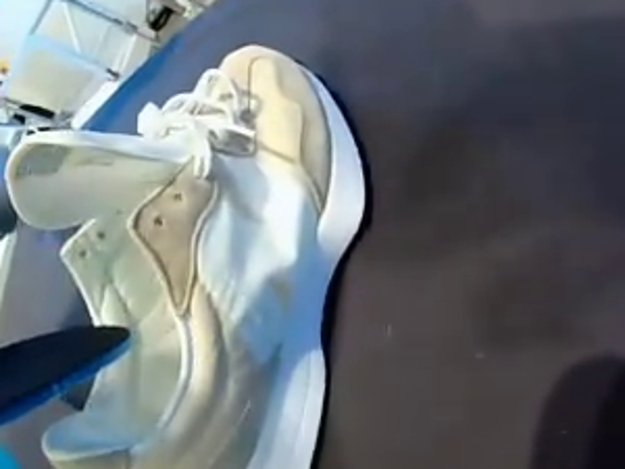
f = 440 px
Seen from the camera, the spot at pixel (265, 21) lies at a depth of forty centimetres.
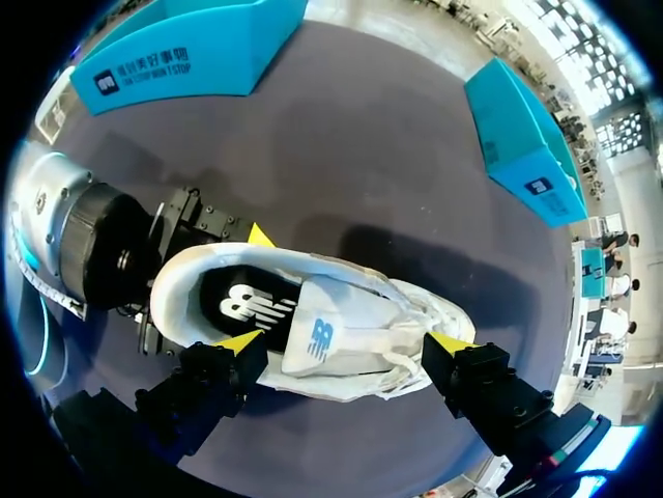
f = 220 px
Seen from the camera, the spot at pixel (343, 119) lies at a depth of twenty-four centimetres.
